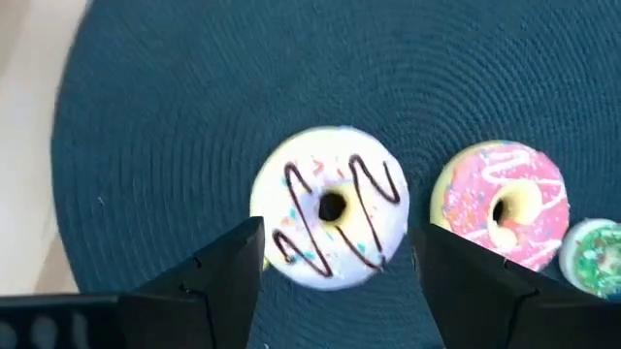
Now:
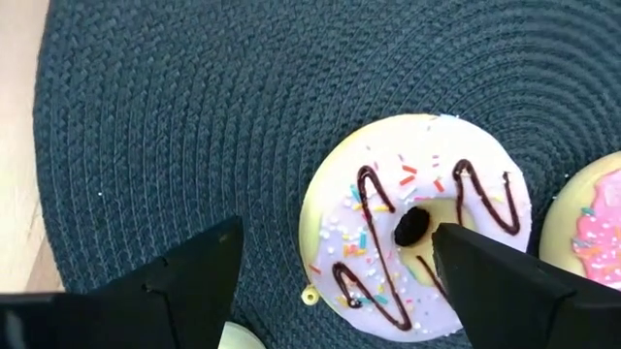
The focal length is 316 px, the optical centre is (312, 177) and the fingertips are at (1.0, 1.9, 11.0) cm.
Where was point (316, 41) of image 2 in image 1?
[256, 82]
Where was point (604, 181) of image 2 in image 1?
[458, 166]
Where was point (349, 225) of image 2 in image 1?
[282, 203]
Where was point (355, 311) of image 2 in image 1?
[291, 265]
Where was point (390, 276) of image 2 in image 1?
[314, 238]
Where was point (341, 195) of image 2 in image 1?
[274, 183]
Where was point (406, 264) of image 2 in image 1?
[325, 230]
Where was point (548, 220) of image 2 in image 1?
[431, 196]
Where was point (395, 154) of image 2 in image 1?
[309, 155]
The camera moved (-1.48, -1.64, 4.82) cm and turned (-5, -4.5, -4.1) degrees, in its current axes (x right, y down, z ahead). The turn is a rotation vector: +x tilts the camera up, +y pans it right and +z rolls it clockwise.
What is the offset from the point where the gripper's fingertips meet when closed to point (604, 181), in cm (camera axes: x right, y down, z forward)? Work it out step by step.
In image 1: (458, 166)
Lens distortion: small
With the camera's turn undone = (458, 166) rotated by (5, 4.5, 4.1) degrees = (492, 149)
Shift in x = 492 - 604 = -112 px
Pixels from centre = 492 - 312 = 180 px
Depth = (focal length * move right - pixels from centre * move ahead) / shift = (316 * (-1.48) - 180 * 4.82) / (-112) = (-467.68 - 867.6) / (-112) = -1335.28 / (-112) = 11.9 cm
Right of the camera: about 11.2 cm
Down from the camera: about 0.2 cm
Offset = (right, down, depth) - fingertips = (11.2, 0.2, 11.9) - (1.0, 1.9, 11.0) = (10.2, -1.7, 0.9) cm
Would the fingertips close on that exact spot? no
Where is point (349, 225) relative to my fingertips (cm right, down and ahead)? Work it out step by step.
In image 1: (282, 203)
Lens distortion: small
With the camera's turn undone = (282, 203) rotated by (5, 4.5, 4.1) degrees = (306, 174)
Shift in y = 174 - 225 = -51 px
Pixels from centre = 174 - 177 = -3 px
Depth = (focal length * move down - pixels from centre * move ahead) / shift = (316 * (-1.64) - (-3) * 4.82) / (-51) = (-518.24 - (-14.46)) / (-51) = -503.78 / (-51) = 9.9 cm
Right of the camera = (x - centre x) * depth / focal length = (349 - 312) * 9.9 / 316 = 1.2 cm
Down from the camera = (y - centre y) * depth / focal length = (225 - 177) * 9.9 / 316 = 1.5 cm
Offset = (right, down, depth) - fingertips = (1.2, 1.5, 9.9) - (1.0, 1.9, 11.0) = (0.2, -0.4, -1.1) cm
Would the fingertips close on that exact spot? yes
